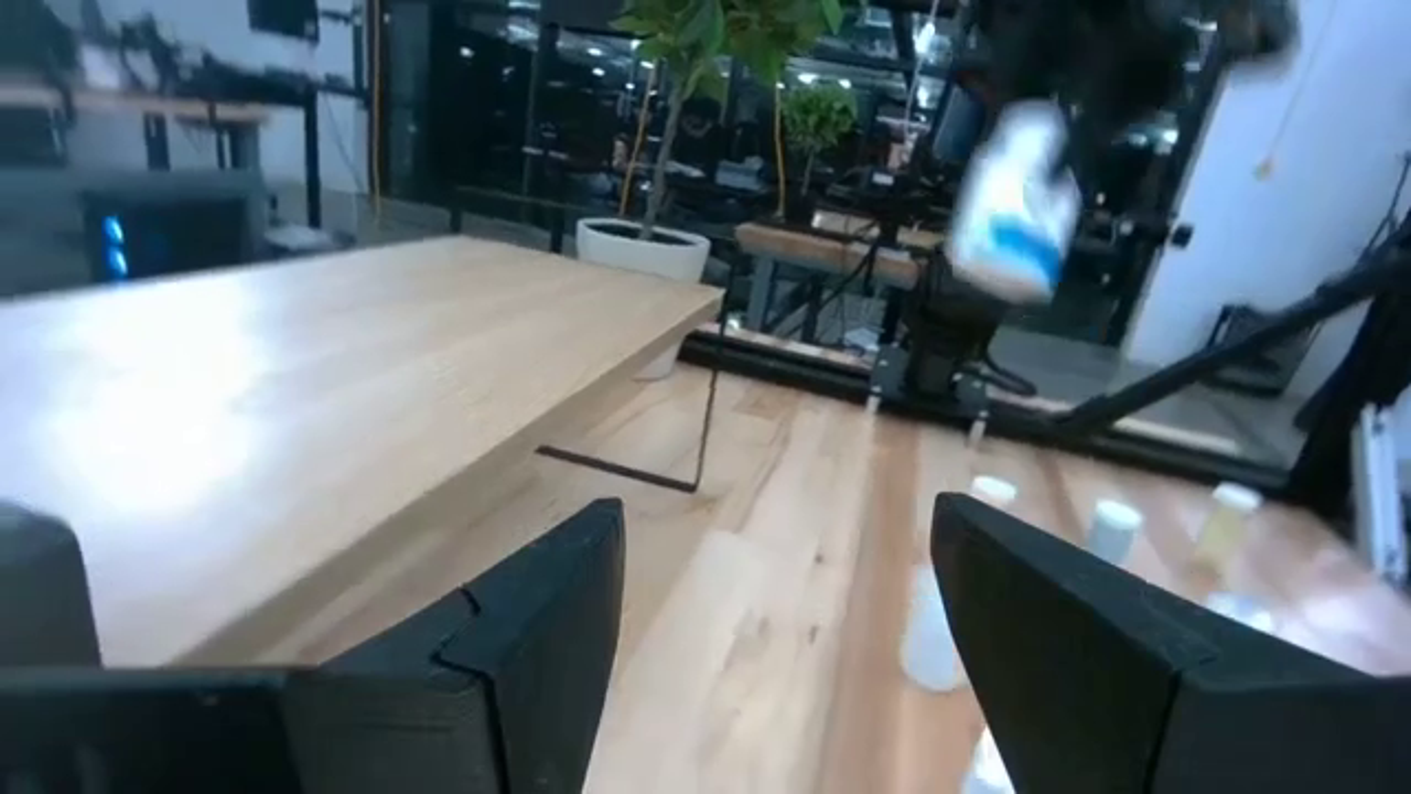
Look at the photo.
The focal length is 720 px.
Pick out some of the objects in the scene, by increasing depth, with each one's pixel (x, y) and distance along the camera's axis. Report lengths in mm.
1. wooden desk: [228, 457]; 176 mm
2. wooden desk: [766, 607]; 399 mm
3. white plant pot: [684, 261]; 671 mm
4. wooden desk: [84, 98]; 2608 mm
5. potted green plant: [816, 115]; 2790 mm

